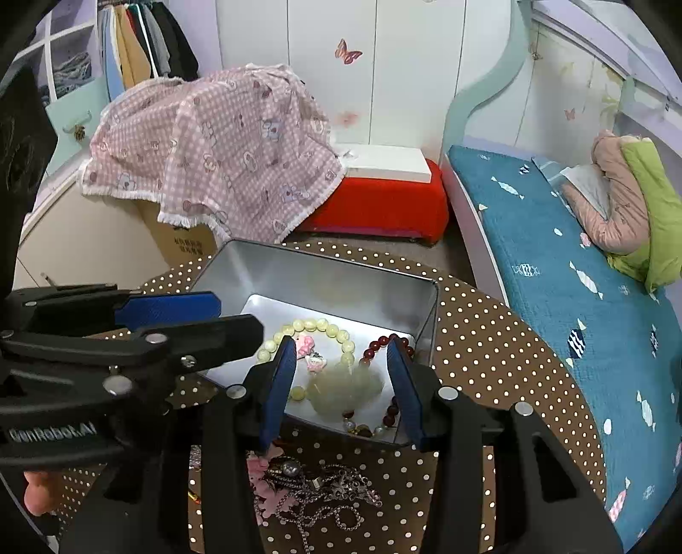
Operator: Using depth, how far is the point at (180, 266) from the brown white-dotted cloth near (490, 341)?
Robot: Measured in 3D, the distance from the point at (180, 266) to the brown white-dotted cloth near (490, 341) is 31.0 centimetres.
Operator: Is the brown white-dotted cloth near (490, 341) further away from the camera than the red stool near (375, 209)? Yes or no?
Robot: no
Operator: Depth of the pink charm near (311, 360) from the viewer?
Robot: The estimated depth of the pink charm near (311, 360) from the camera is 17.5 centimetres.
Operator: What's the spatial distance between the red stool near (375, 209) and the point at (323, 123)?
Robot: Measured point to point, the red stool near (375, 209) and the point at (323, 123) are 43.7 centimetres apart.
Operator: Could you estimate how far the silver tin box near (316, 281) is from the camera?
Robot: The estimated depth of the silver tin box near (316, 281) from the camera is 17.9 centimetres.
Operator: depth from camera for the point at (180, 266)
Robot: The point at (180, 266) sits 24.9 centimetres from the camera.
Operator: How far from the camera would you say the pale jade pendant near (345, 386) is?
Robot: The pale jade pendant near (345, 386) sits 16.5 centimetres from the camera.
